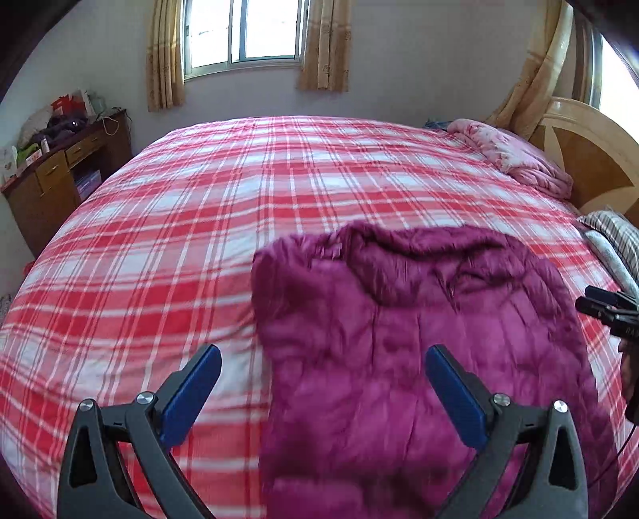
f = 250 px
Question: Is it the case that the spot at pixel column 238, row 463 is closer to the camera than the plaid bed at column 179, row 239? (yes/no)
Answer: Yes.

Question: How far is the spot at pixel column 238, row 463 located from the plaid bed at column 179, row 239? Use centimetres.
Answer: 28.9

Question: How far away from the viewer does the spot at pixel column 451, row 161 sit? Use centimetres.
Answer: 65.8

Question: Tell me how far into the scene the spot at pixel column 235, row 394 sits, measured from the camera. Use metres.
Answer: 0.176

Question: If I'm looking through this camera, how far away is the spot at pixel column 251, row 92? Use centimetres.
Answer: 145.6

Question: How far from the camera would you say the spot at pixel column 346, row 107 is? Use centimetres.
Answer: 161.1

